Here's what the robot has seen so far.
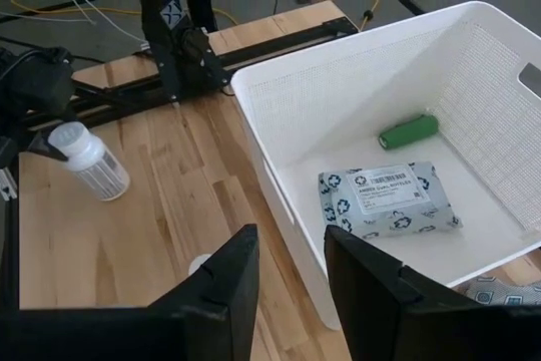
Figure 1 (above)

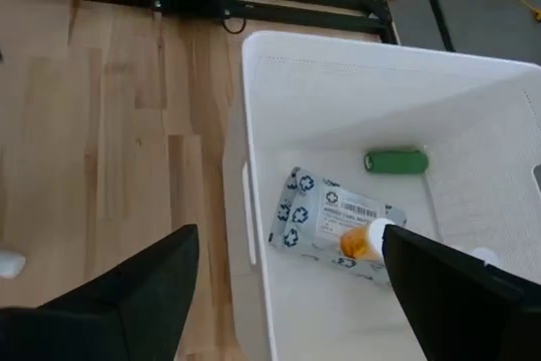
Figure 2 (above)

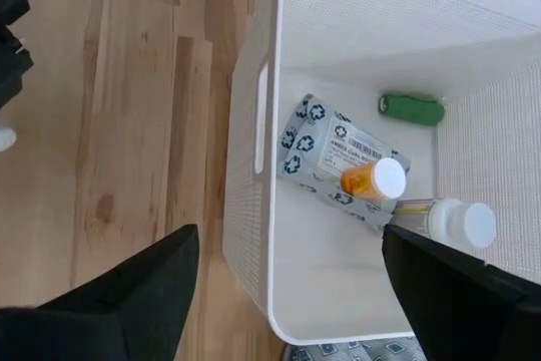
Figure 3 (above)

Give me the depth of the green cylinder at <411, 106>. 487 mm
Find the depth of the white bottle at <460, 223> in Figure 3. 362 mm
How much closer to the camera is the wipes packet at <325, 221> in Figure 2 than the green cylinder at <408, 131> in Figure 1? 140 mm
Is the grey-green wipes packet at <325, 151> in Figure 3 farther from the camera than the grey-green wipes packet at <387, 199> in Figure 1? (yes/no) no
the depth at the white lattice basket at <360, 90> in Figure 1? 478 mm
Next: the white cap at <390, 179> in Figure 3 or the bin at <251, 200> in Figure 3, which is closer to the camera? the bin
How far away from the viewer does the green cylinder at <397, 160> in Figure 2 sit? 513 mm
